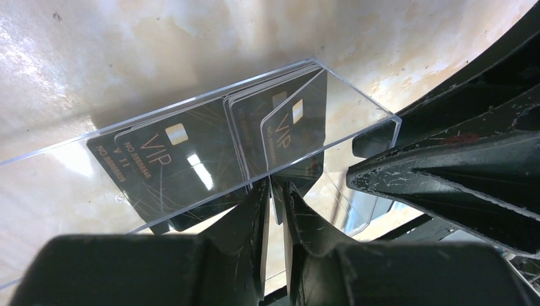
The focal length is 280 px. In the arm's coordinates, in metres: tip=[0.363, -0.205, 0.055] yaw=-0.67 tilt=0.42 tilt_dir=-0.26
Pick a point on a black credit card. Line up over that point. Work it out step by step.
Black credit card: pixel (293, 125)
Where the gripper would land: (251, 146)
Offset right in the picture ≈ 0.017 m
Offset up in the picture ≈ 0.027 m
Picture right, in the arm's axes = (cos(yaw), sin(yaw)) = (cos(-0.67), sin(-0.67)) = (0.784, -0.621)
Picture up, in the arm's axes = (-sin(yaw), cos(yaw)) = (0.621, 0.784)
Move = offset right × picture right + offset up × picture up = 0.017 × (0.784, -0.621) + 0.027 × (0.621, 0.784) = (0.030, 0.011) m
Target = tip + move = (0.363, -0.205) + (0.030, 0.011) = (0.393, -0.194) m
Length of the move = √(0.030² + 0.011²) = 0.032 m
Lined up before the move (within 0.02 m)? 0.032 ≥ 0.02, so no
